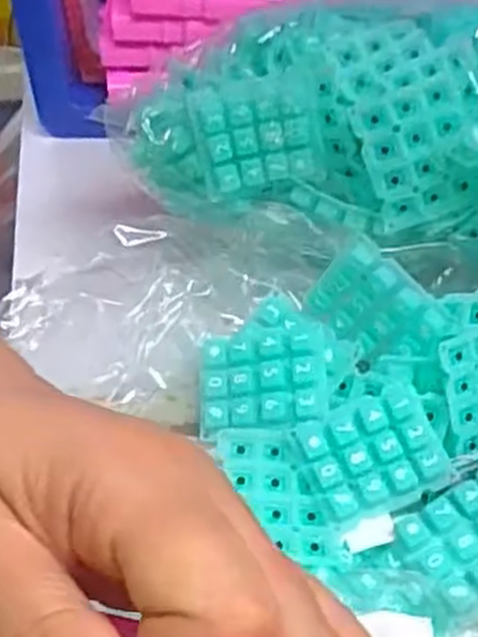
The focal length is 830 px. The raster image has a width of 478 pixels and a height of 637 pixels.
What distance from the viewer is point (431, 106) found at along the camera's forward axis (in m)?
0.370

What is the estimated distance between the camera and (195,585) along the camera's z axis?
15.1cm

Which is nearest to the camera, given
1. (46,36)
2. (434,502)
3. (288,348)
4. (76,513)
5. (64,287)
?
(76,513)

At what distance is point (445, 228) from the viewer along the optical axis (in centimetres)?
38.0

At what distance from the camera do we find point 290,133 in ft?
1.272

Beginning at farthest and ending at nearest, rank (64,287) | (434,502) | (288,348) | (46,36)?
(46,36), (64,287), (288,348), (434,502)

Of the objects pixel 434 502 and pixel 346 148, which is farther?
pixel 346 148

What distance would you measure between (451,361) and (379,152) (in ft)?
0.326

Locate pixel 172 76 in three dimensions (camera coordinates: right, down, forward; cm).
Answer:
(-3.2, -11.7, 41.1)

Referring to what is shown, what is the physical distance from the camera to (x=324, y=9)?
0.405 m

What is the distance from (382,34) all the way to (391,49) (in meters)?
0.011

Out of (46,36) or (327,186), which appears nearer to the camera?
(327,186)

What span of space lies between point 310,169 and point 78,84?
8.49 inches

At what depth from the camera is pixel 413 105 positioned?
1.212 ft

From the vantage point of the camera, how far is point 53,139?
1.821ft

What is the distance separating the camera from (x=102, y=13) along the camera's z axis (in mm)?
602

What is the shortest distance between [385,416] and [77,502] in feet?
0.669

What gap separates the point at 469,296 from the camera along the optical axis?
374 millimetres

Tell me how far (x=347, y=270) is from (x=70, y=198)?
0.680ft

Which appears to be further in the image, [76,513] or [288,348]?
[288,348]

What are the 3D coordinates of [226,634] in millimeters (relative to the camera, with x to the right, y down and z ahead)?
(-2, 58, 150)

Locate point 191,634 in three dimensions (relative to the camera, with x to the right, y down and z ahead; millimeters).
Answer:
(-9, 58, 151)

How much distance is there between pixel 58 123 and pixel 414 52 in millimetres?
255
